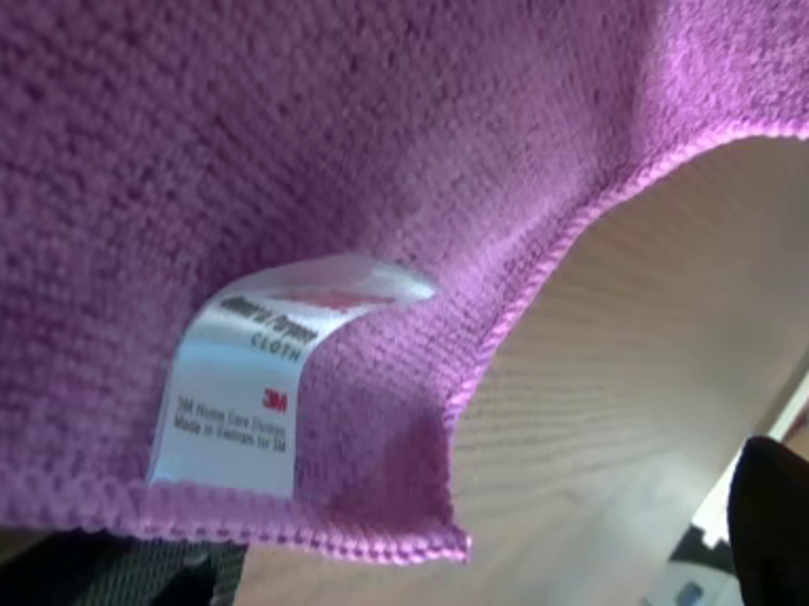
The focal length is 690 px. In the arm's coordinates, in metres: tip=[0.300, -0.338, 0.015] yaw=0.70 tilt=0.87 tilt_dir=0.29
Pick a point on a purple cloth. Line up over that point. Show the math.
Purple cloth: pixel (189, 66)
Spot straight below the gripper: (393, 397)
Offset right in the image ≈ -0.011 m
Offset up in the image ≈ 0.059 m
Image right, in the arm's axes = (cos(yaw), sin(yaw)) = (cos(0.70), sin(0.70)) = (0.765, 0.644)
Image up, in the arm's axes = (-sin(yaw), cos(yaw)) = (-0.644, 0.765)
Move = offset right × image right + offset up × image up = -0.011 × (0.765, 0.644) + 0.059 × (-0.644, 0.765) = (-0.046, 0.038) m
Target = tip + move = (0.300, -0.338) + (-0.046, 0.038) = (0.254, -0.300) m
Length of the move = √((-0.046)² + 0.038²) = 0.060 m
Already lined up (within 0.02 m)? 0.060 ≥ 0.02, so no
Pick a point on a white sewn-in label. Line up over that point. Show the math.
White sewn-in label: pixel (254, 334)
Spot straight below the gripper: (393, 397)
Offset right in the image ≈ -0.014 m
Offset up in the image ≈ 0.025 m
Image right, in the arm's axes = (cos(yaw), sin(yaw)) = (cos(0.70), sin(0.70)) = (0.765, 0.644)
Image up, in the arm's axes = (-sin(yaw), cos(yaw)) = (-0.644, 0.765)
Move = offset right × image right + offset up × image up = -0.014 × (0.765, 0.644) + 0.025 × (-0.644, 0.765) = (-0.027, 0.010) m
Target = tip + move = (0.300, -0.338) + (-0.027, 0.010) = (0.273, -0.328) m
Length of the move = √((-0.027)² + 0.010²) = 0.029 m
Already lined up (within 0.02 m)? 0.029 ≥ 0.02, so no
